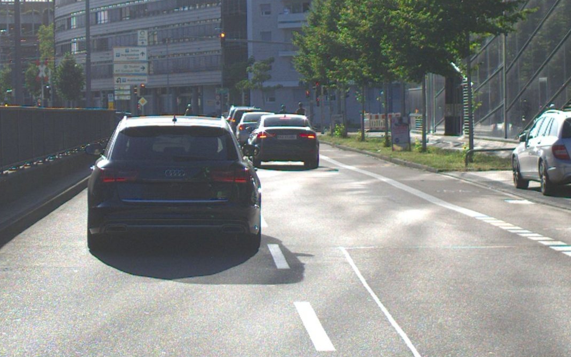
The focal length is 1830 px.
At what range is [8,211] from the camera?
22401 millimetres

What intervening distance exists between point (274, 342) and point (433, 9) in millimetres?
35717

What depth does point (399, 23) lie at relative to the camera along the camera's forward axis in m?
56.7

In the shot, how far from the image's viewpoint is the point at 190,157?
18.2m

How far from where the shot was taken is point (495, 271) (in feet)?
55.1

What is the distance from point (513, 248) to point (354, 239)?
2.08 m

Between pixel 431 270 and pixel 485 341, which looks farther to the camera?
pixel 431 270

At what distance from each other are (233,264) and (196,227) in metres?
0.77

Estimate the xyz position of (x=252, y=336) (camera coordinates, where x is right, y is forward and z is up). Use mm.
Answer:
(-214, 11965, -1024)

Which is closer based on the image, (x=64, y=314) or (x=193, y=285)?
(x=64, y=314)

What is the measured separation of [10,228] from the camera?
19.7 metres

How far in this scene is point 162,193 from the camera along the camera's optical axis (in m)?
17.9

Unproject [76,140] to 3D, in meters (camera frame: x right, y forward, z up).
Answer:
(-4.35, 37.97, 0.80)

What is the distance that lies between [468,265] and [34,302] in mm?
5094

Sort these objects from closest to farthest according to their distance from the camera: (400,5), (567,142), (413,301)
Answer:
(413,301) → (567,142) → (400,5)

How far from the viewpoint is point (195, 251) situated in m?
18.7

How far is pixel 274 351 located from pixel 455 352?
3.65 feet

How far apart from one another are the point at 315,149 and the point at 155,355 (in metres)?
36.0

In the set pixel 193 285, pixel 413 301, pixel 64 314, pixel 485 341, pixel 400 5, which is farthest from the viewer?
pixel 400 5

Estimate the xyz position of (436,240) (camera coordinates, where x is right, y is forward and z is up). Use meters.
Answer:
(1.67, 20.25, -0.68)

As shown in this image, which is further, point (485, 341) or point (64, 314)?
point (64, 314)

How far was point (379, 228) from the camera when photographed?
22.2 meters

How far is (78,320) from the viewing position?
1277 cm
